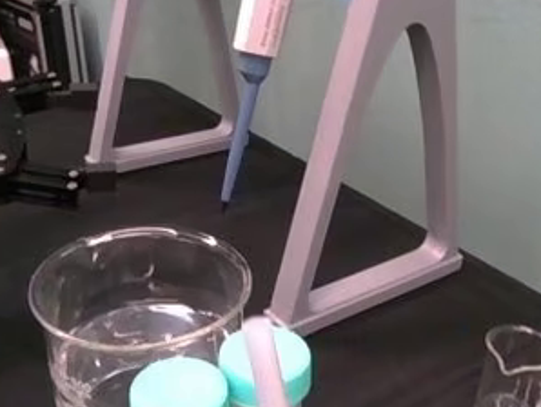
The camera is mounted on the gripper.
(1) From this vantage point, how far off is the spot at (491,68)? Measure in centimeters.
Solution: 80.6 centimeters
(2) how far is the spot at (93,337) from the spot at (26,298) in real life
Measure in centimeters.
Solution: 17.0 centimeters
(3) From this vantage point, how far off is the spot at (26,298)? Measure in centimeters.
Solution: 48.7 centimeters
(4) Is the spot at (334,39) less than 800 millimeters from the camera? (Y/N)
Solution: N
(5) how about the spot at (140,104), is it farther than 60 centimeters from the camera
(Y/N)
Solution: Y
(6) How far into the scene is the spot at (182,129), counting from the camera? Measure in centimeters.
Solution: 75.6 centimeters
